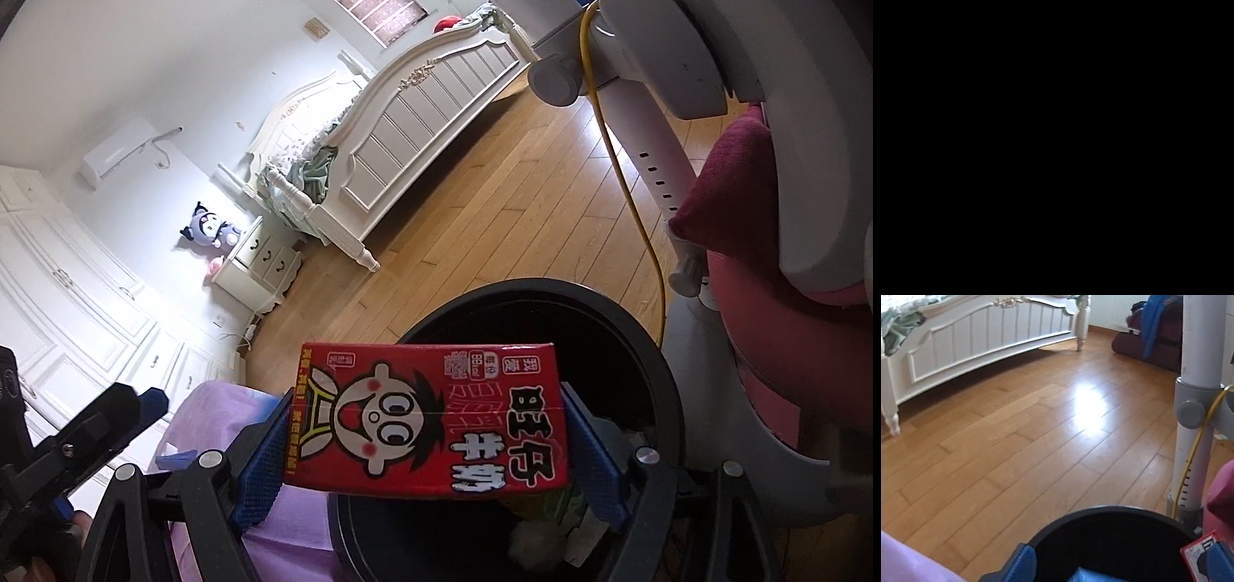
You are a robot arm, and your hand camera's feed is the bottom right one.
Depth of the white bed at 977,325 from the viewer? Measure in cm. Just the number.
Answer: 153.6
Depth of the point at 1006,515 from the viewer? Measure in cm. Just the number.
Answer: 87.4
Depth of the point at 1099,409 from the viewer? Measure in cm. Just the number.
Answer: 150.1
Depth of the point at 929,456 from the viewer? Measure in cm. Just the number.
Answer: 114.1
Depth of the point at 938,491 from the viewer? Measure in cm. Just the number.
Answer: 96.1
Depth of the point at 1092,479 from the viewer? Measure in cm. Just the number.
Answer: 103.3
